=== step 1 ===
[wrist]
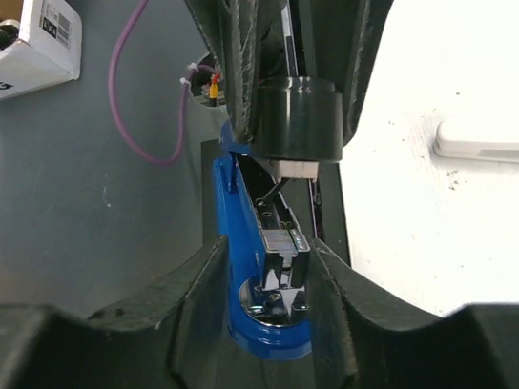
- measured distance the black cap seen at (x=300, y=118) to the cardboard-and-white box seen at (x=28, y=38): 55.2 centimeters.
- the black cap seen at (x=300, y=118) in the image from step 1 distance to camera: 10.6 centimeters.
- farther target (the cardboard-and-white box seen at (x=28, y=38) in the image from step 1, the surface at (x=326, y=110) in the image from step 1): The cardboard-and-white box seen at (x=28, y=38) in the image from step 1.
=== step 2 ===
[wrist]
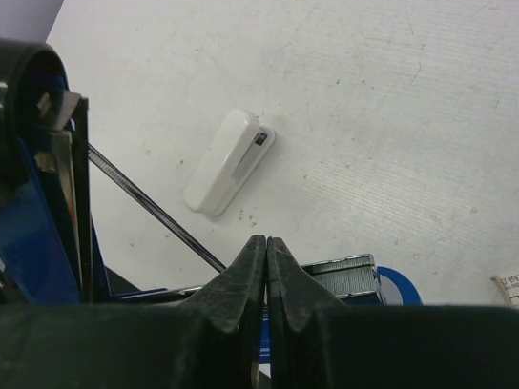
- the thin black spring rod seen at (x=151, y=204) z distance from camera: 41.2 centimeters.
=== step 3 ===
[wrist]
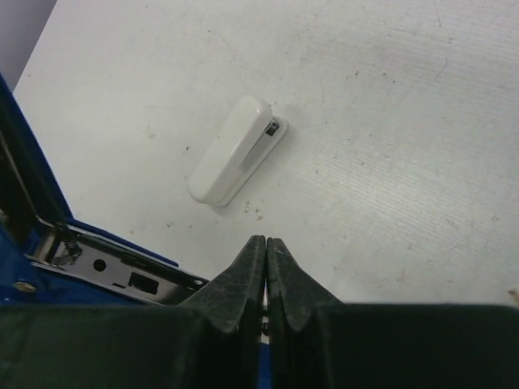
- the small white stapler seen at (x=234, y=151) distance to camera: 31.4 centimeters.
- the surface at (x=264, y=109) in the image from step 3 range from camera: 30.7 centimeters.
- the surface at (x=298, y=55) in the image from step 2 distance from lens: 37.2 centimeters.
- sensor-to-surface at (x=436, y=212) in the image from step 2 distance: 28.6 centimeters.
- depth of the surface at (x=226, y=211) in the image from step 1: 18.1 centimeters.
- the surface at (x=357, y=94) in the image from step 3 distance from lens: 32.2 centimeters.
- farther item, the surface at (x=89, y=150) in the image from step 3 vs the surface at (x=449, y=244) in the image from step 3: The surface at (x=89, y=150) in the image from step 3.
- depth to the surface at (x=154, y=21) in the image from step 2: 47.6 centimeters.
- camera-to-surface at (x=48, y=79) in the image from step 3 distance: 52.4 centimeters.
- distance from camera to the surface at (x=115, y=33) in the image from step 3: 48.1 centimeters.
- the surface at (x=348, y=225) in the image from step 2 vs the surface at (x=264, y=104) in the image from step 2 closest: The surface at (x=348, y=225) in the image from step 2.
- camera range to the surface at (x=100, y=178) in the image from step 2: 46.1 centimeters.
